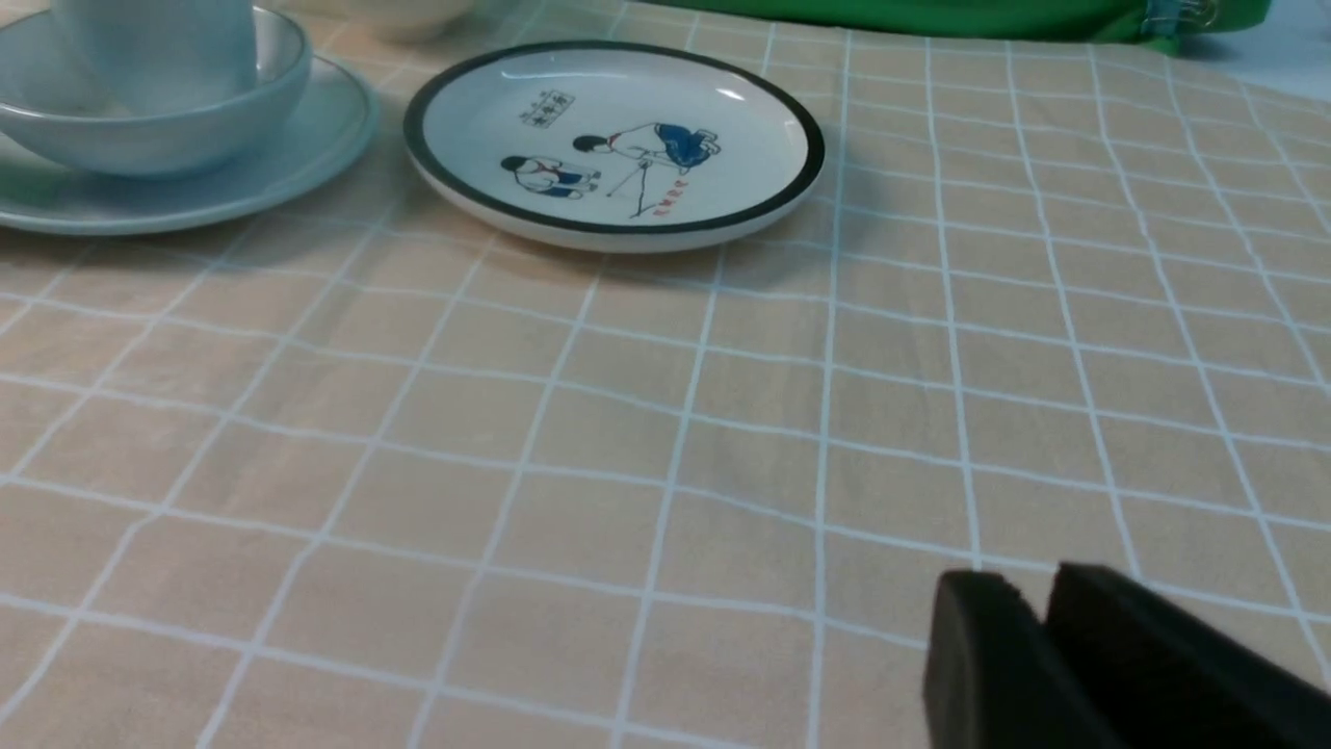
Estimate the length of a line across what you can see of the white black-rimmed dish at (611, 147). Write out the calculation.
True size ≈ 18.9 cm
Edges: (404, 128), (822, 166)
Apparent size = √((822 − 404)² + (166 − 128)²) = 420 px
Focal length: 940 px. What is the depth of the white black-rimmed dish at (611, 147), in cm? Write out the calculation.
Distance = focal length × true size ÷ apparent size = 940 × 18.9 ÷ 420 = 42.3 cm
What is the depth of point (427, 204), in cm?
41.7
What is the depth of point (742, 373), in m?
0.35
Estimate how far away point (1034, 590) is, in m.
0.29
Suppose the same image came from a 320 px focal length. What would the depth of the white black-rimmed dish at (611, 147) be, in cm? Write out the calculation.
Distance = focal length × true size ÷ apparent size = 320 × 18.9 ÷ 420 = 14.4 cm
